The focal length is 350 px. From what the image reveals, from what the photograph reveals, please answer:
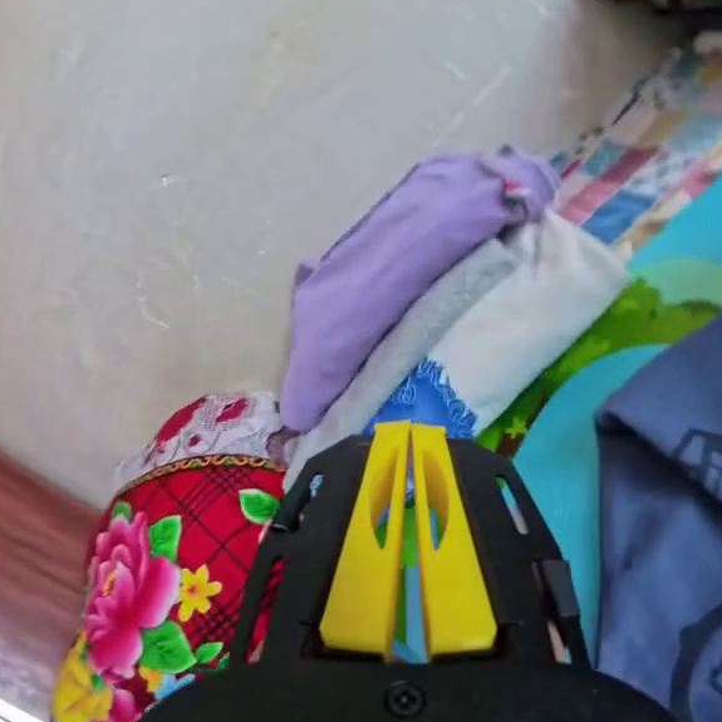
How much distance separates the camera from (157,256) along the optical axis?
59.4cm

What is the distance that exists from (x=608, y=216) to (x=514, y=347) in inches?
9.30

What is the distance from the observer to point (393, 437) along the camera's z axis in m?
0.112

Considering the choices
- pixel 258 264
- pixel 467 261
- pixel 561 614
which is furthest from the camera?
pixel 258 264

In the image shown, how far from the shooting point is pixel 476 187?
28.1cm

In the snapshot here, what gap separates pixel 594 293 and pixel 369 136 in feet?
1.432

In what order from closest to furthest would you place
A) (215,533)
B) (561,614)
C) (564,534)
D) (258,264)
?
1. (561,614)
2. (564,534)
3. (215,533)
4. (258,264)

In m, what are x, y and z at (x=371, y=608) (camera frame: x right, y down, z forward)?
(0.001, 0.048, 0.059)

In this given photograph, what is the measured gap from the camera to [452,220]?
284mm

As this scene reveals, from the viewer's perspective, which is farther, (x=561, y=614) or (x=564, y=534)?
(x=564, y=534)

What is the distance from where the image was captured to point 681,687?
2.69 inches

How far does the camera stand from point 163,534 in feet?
1.490

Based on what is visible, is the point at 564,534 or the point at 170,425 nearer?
the point at 564,534

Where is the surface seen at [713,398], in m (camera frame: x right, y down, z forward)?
(0.181, 0.012, 0.123)

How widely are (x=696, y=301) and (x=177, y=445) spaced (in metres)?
0.736

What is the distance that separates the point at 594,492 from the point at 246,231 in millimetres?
608

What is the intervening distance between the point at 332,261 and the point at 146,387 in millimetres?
569

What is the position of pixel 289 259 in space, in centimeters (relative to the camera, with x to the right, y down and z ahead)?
(-12.6, -17.8, 60.9)

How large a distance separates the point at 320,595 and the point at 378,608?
12mm

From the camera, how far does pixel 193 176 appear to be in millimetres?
525

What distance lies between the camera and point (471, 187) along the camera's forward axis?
289 millimetres

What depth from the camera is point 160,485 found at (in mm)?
524
